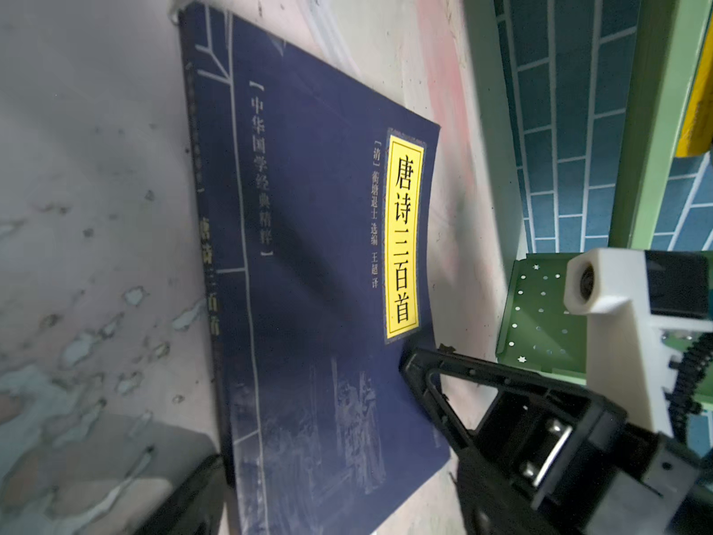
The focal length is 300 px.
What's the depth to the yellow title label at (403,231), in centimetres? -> 15.7 cm
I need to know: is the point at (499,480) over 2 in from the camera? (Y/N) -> Y
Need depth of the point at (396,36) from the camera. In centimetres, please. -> 17.7 cm
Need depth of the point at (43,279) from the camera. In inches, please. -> 2.4 in
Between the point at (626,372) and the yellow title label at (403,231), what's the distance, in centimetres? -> 12.1 cm
